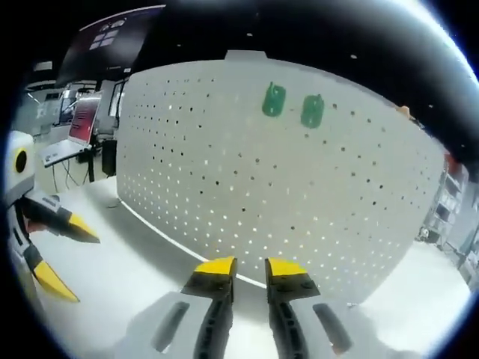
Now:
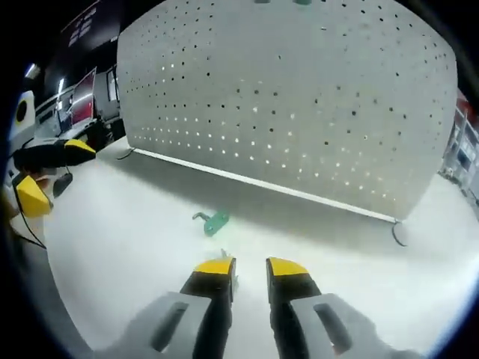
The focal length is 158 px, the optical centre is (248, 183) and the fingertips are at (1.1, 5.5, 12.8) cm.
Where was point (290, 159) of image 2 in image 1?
[271, 243]
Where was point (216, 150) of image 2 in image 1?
[201, 232]
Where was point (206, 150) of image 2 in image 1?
[192, 229]
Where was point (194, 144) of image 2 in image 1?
[181, 220]
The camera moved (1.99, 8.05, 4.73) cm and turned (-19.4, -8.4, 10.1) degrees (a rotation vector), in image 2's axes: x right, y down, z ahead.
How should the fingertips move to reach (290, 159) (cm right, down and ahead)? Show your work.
In image 1: (271, 243)
Lens distortion: too large to triangulate
Depth ≈ 22.4 cm
Right of the camera = (x - centre x) · depth / focal length = (290 - 248) · 22.4 / 158 = 6.0 cm
Down from the camera = (y - centre y) · depth / focal length = (159 - 183) · 22.4 / 158 = -3.4 cm
From the fingertips = (right, down, depth) - fingertips = (6.0, -3.4, 22.4) - (1.1, 5.5, 12.8) = (4.9, -8.9, 9.6) cm
If I closed now, would that point be between the fingertips? no
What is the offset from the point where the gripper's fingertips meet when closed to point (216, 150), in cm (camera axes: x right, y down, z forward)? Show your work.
In image 1: (201, 232)
Lens distortion: too large to triangulate
Depth ≈ 26.4 cm
Right of the camera = (x - centre x) · depth / focal length = (216 - 248) · 26.4 / 158 = -5.3 cm
Down from the camera = (y - centre y) · depth / focal length = (150 - 183) · 26.4 / 158 = -5.5 cm
From the fingertips = (right, down, depth) - fingertips = (-5.3, -5.5, 26.4) - (1.1, 5.5, 12.8) = (-6.4, -11.0, 13.6) cm
If I closed now, would that point be between the fingertips? no
